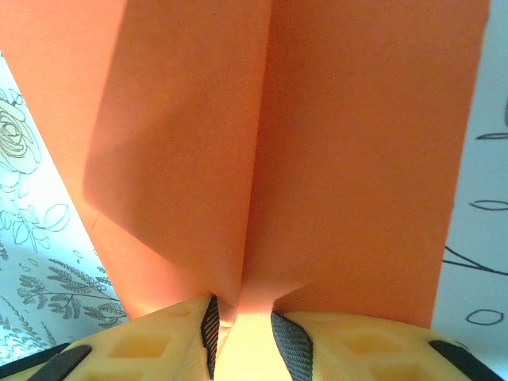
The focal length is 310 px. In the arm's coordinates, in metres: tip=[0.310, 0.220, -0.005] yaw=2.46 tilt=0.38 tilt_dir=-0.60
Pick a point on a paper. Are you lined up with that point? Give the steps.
Paper: at (333, 143)
Going straight down, the gripper lands at: (260, 308)
Gap right in the picture ~ 0.017 m
Gap up in the picture ~ 0.054 m
Picture right, in the arm's axes = (cos(yaw), sin(yaw)) = (cos(2.46), sin(2.46)) = (-0.777, 0.630)
Picture up, in the arm's axes = (-sin(yaw), cos(yaw)) = (-0.630, -0.777)
Move = gap right * picture right + gap up * picture up = 0.017 * (-0.777, 0.630) + 0.054 * (-0.630, -0.777) = (-0.047, -0.031) m
Target = tip + move = (0.310, 0.220) + (-0.047, -0.031) = (0.263, 0.189) m
Length of the move = sqrt((-0.047)**2 + (-0.031)**2) = 0.056 m
Lined up (within 0.02 m)? 0.056 >= 0.02, so no
